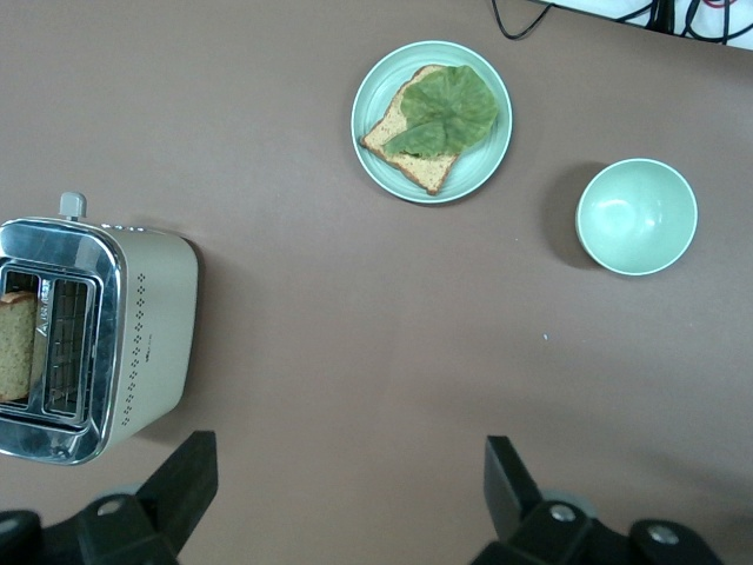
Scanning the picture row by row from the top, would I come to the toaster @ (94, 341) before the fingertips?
yes

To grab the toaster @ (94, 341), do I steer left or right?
left

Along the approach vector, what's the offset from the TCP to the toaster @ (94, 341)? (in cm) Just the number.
29.2

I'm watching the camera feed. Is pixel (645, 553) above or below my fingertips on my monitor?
below

